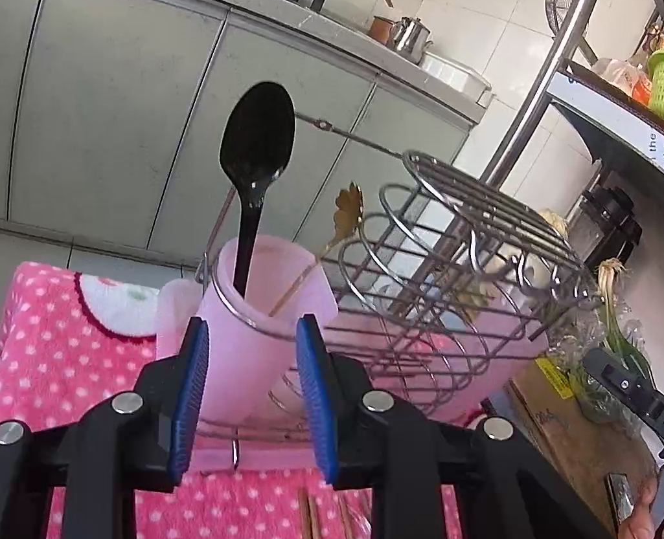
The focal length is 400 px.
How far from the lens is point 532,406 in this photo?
488 mm

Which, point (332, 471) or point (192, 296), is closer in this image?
point (332, 471)

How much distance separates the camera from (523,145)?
562 mm

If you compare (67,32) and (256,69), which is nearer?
(67,32)

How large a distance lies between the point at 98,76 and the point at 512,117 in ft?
3.493

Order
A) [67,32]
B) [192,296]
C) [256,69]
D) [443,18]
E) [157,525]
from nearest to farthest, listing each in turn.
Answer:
[157,525]
[192,296]
[67,32]
[256,69]
[443,18]

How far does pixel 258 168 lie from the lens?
17.6 cm

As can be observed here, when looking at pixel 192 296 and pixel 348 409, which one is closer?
pixel 348 409

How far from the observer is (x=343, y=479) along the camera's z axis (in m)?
0.071

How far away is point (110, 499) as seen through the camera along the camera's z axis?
0.161 ft

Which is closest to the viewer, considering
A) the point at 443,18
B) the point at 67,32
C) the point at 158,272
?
the point at 67,32

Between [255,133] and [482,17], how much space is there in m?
1.315

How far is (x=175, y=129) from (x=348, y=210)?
76.2cm

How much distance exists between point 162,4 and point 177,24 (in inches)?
2.16

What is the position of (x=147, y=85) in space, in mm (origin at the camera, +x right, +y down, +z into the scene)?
(-380, -389, 715)

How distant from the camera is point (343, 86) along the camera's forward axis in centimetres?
88.8

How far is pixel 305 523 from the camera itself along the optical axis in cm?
26.0

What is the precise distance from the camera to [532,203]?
3.083 ft

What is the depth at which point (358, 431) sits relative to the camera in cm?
7.8

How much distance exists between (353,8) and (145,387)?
154.6cm

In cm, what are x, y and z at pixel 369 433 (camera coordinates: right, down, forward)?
(0.9, 3.4, 7.8)

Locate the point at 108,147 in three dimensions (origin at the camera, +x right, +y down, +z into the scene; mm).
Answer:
(-499, -273, 771)

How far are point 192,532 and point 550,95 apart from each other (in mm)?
672
